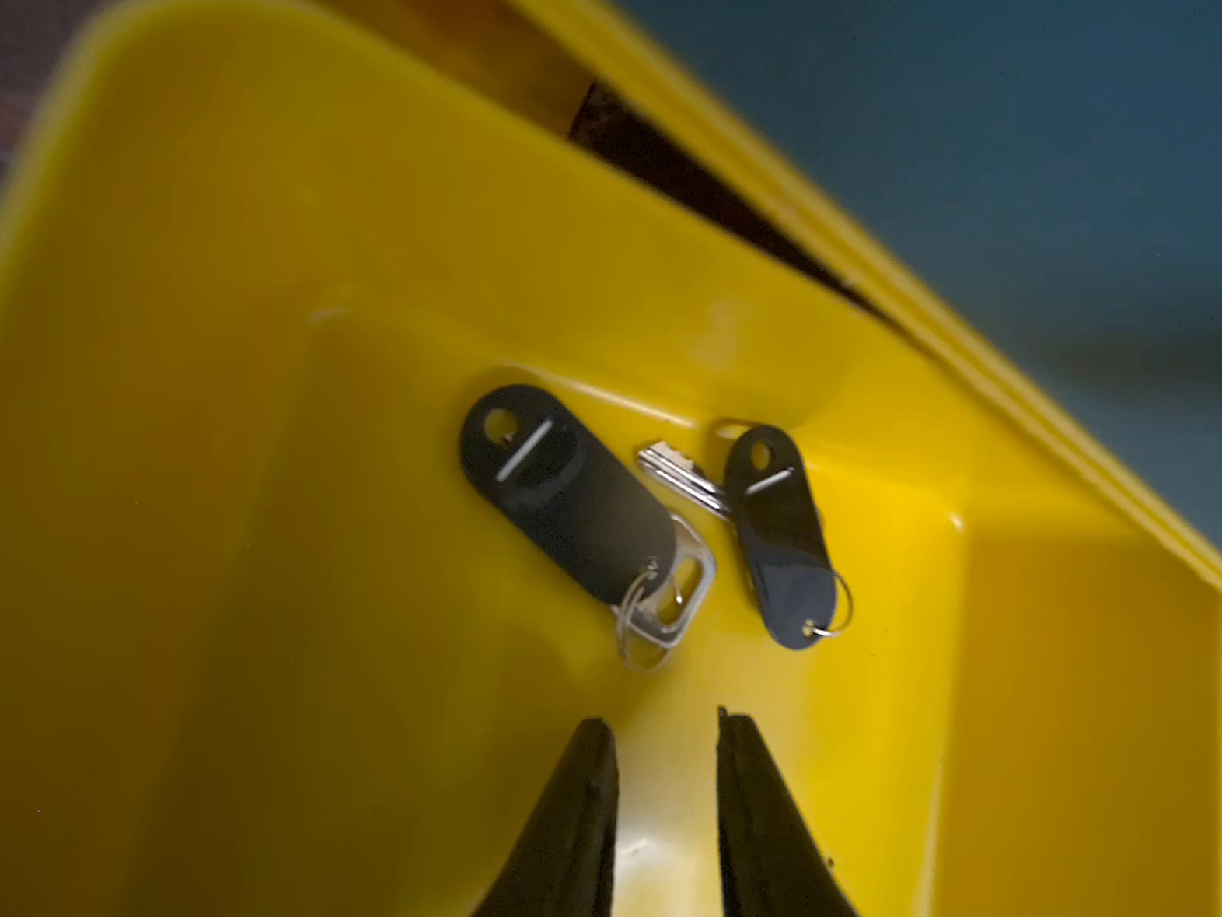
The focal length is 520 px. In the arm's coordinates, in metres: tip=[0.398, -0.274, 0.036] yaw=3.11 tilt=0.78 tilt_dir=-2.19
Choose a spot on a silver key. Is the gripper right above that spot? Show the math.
Silver key: pixel (666, 464)
Going straight down, the gripper lands at: (626, 715)
Gap right in the image ≈ 0.008 m
Gap up in the image ≈ 0.049 m
Image right, in the arm's axes = (cos(yaw), sin(yaw)) = (cos(3.11), sin(3.11)) = (-1.000, 0.032)
Image up, in the arm's axes = (-sin(yaw), cos(yaw)) = (-0.032, -1.000)
Move = gap right × image right + gap up × image up = 0.008 × (-1.000, 0.032) + 0.049 × (-0.032, -1.000) = (-0.010, -0.049) m
Target = tip + move = (0.398, -0.274) + (-0.010, -0.049) = (0.388, -0.323) m
Length of the move = √((-0.010)² + (-0.049)²) = 0.050 m
Lined up (within 0.02 m)? 0.050 ≥ 0.02, so no
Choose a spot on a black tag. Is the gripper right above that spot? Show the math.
Black tag: pixel (537, 464)
Going straight down, the gripper lands at: (626, 715)
Gap right in the image ≈ -0.022 m
Gap up in the image ≈ 0.048 m
Image right, in the arm's axes = (cos(yaw), sin(yaw)) = (cos(3.11), sin(3.11)) = (-1.000, 0.032)
Image up, in the arm's axes = (-sin(yaw), cos(yaw)) = (-0.032, -1.000)
Move = gap right × image right + gap up × image up = -0.022 × (-1.000, 0.032) + 0.048 × (-0.032, -1.000) = (0.020, -0.049) m
Target = tip + move = (0.398, -0.274) + (0.020, -0.049) = (0.418, -0.323) m
Length of the move = √(0.020² + (-0.049)²) = 0.053 m
Lined up (within 0.02 m)? 0.053 ≥ 0.02, so no
